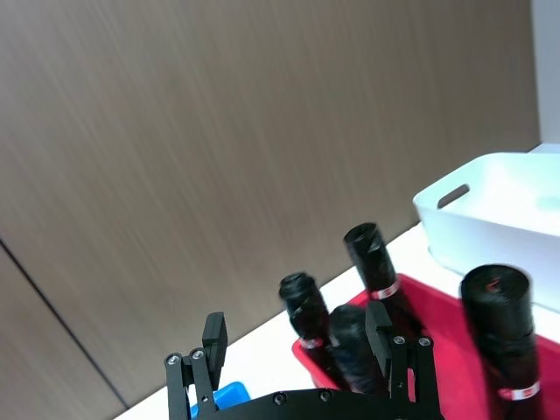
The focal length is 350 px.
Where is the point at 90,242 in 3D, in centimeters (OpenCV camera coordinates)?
(-24.2, 4.7, 43.5)

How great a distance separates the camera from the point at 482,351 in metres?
0.257

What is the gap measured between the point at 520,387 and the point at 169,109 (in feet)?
1.506

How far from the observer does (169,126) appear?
0.452 m

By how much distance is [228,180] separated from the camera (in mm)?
500

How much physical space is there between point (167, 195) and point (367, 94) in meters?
0.361

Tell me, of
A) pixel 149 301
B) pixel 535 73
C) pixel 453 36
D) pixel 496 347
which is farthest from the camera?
pixel 535 73

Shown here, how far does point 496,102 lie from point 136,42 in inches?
27.21

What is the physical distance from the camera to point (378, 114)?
590 millimetres

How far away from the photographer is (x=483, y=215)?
589 mm

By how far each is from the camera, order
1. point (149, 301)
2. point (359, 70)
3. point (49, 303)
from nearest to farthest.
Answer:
point (49, 303), point (149, 301), point (359, 70)

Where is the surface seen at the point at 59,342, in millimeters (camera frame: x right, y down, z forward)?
(-284, 176, 438)

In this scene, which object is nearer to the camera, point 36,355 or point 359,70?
point 36,355

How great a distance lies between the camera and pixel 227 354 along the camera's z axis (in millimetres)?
528

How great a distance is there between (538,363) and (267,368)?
324mm

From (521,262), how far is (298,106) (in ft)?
1.170

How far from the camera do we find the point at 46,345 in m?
0.432

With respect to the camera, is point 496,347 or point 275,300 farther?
point 275,300

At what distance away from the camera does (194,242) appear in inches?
19.43

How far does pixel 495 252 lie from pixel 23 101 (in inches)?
22.79

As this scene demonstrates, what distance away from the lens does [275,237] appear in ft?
1.801

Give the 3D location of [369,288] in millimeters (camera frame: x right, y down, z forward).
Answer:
(101, 94, 393)

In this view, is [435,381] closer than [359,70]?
Yes
